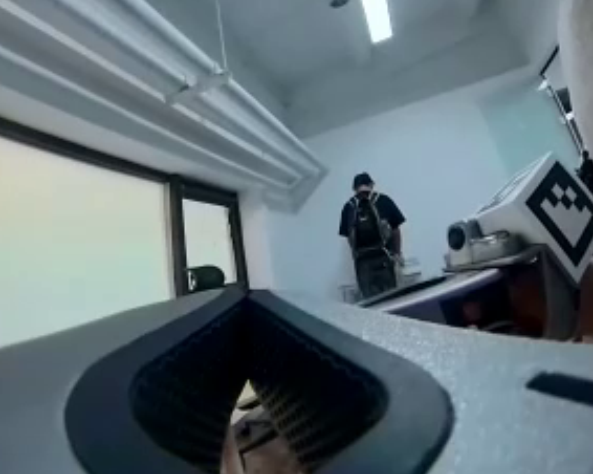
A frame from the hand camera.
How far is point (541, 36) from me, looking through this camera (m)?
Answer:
2.542 metres
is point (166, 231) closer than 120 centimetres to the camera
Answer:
no
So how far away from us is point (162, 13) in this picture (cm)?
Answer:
168.3 centimetres
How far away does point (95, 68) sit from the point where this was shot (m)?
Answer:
1.149 metres
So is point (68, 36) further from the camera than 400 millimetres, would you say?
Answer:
yes
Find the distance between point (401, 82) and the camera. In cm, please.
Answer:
349.5 centimetres
